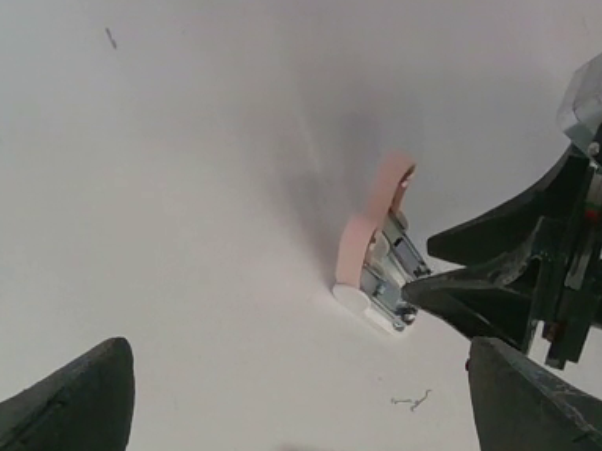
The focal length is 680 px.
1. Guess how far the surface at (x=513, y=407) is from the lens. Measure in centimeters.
11.5
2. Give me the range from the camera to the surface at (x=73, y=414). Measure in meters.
0.108
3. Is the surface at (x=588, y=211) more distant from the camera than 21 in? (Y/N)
N.
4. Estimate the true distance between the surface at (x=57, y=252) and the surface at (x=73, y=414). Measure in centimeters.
26.9
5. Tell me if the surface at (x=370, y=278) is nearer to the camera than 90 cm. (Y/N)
Y.
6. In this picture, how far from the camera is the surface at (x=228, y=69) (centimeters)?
44.3
